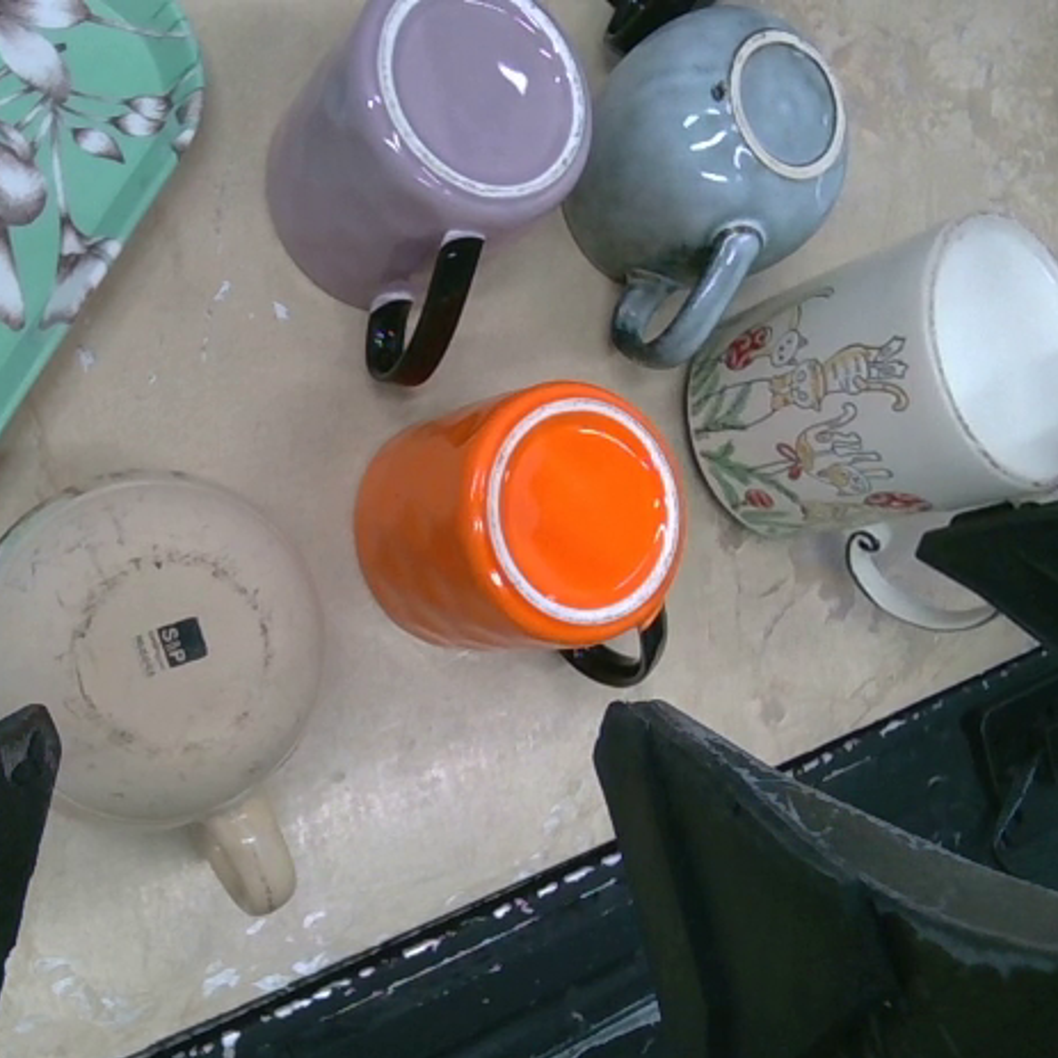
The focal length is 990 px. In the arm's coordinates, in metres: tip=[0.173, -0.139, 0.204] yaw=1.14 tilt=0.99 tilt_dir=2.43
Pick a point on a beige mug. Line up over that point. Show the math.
Beige mug: at (145, 647)
Where the gripper would land: (201, 695)
Gap right in the image ≈ -0.014 m
Gap up in the image ≈ 0.012 m
Image right, in the arm's axes = (cos(yaw), sin(yaw)) = (cos(1.14), sin(1.14)) = (0.418, 0.909)
Image up, in the arm's axes = (-sin(yaw), cos(yaw)) = (-0.909, 0.418)
Move = gap right × image right + gap up × image up = -0.014 × (0.418, 0.909) + 0.012 × (-0.909, 0.418) = (-0.017, -0.008) m
New position = tip + move = (0.173, -0.139) + (-0.017, -0.008) = (0.156, -0.147) m
Length of the move = √((-0.017)² + (-0.008)²) = 0.019 m
Already lined up (within 0.02 m)? 0.019 < 0.02, so yes
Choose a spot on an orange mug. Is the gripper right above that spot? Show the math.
Orange mug: at (526, 515)
Where the gripper would land: (201, 695)
Gap right in the image ≈ 0.096 m
Gap up in the image ≈ 0.052 m
Image right, in the arm's axes = (cos(yaw), sin(yaw)) = (cos(1.14), sin(1.14)) = (0.418, 0.909)
Image up, in the arm's axes = (-sin(yaw), cos(yaw)) = (-0.909, 0.418)
Move = gap right × image right + gap up × image up = 0.096 × (0.418, 0.909) + 0.052 × (-0.909, 0.418) = (-0.007, 0.109) m
New position = tip + move = (0.173, -0.139) + (-0.007, 0.109) = (0.166, -0.030) m
Length of the move = √((-0.007)² + 0.109²) = 0.109 m
Lined up (within 0.02 m)? 0.109 ≥ 0.02, so no
